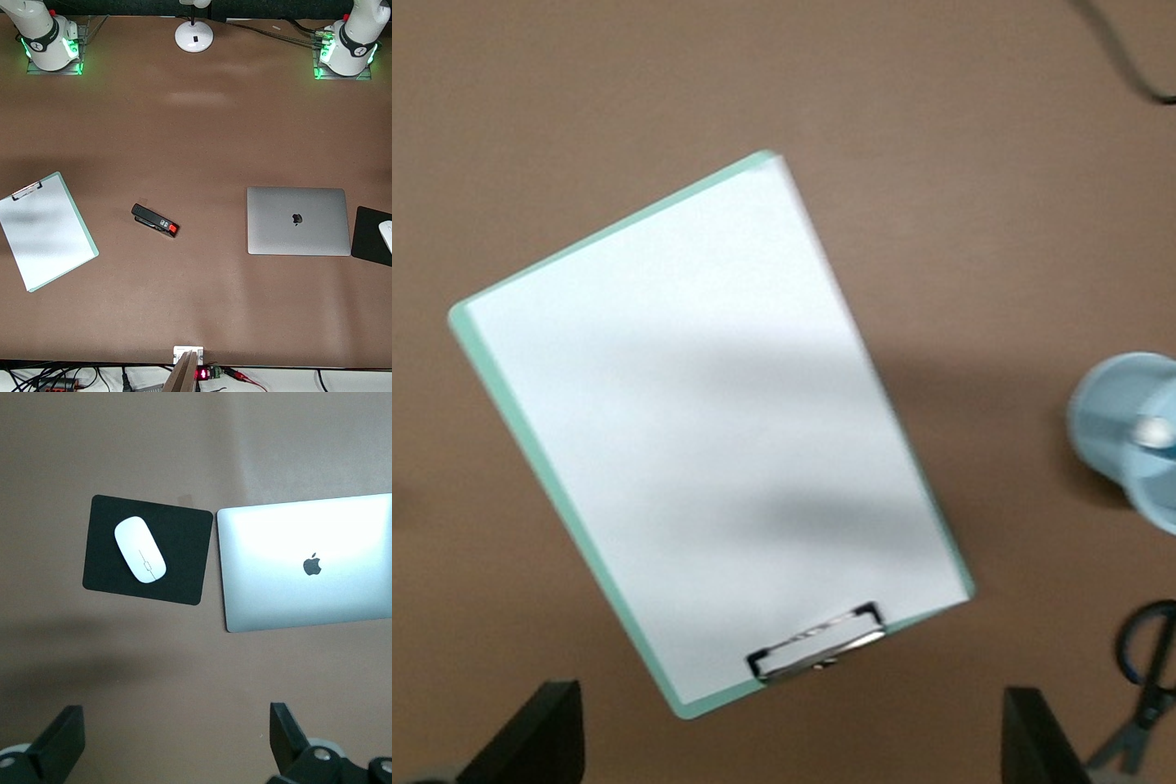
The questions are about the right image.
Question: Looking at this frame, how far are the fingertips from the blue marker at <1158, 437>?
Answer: The gap is 23.9 cm.

